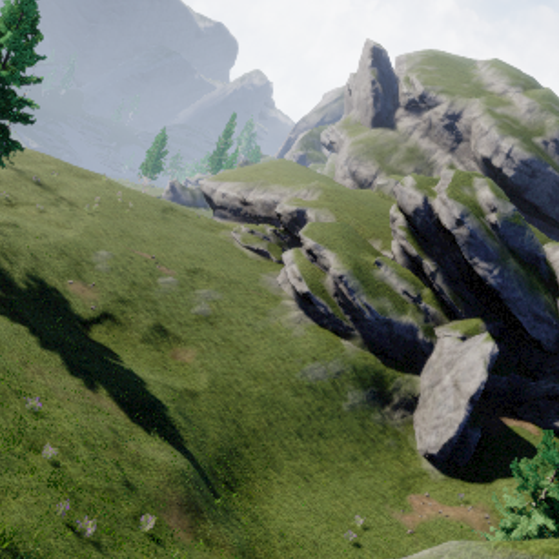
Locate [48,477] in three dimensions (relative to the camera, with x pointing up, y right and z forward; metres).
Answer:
(-6.85, -7.81, 22.75)

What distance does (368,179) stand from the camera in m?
72.8

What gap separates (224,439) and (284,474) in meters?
3.97

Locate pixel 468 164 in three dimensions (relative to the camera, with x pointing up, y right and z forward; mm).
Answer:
(14677, 24308, 70574)

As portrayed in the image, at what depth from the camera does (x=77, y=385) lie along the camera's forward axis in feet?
100

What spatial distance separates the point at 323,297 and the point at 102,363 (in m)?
18.5

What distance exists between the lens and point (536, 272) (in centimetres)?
4494

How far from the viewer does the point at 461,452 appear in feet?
128

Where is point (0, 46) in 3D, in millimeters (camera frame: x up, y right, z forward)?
(13374, -15421, 35393)

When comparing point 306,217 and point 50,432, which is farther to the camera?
point 306,217

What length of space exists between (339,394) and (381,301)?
29.2 ft

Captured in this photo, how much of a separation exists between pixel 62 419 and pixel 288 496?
12574mm

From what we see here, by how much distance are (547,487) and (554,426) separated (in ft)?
61.8

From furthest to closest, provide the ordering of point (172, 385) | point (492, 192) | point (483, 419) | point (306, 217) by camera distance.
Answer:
point (306, 217), point (492, 192), point (483, 419), point (172, 385)

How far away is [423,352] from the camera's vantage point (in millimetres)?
45295

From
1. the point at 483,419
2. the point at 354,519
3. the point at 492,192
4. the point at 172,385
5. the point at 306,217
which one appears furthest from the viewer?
the point at 306,217

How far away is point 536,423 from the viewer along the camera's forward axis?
43200 millimetres

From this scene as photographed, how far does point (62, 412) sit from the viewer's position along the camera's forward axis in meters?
27.8

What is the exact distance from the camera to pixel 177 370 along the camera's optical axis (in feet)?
123

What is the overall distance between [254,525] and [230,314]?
17.6 meters

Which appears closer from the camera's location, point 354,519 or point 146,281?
point 354,519

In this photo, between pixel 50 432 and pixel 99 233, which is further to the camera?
pixel 99 233

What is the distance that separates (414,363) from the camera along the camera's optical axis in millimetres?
46164
